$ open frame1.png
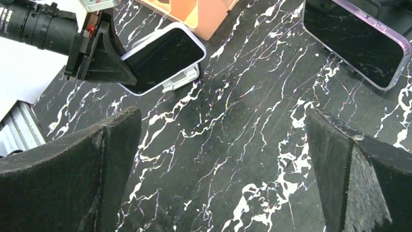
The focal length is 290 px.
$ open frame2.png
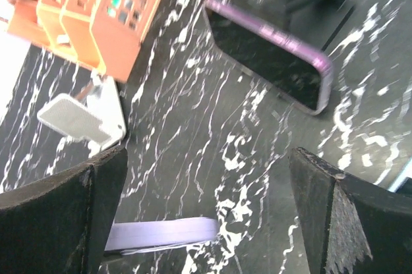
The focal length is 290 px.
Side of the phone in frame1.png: right.
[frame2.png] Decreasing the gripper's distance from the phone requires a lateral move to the right.
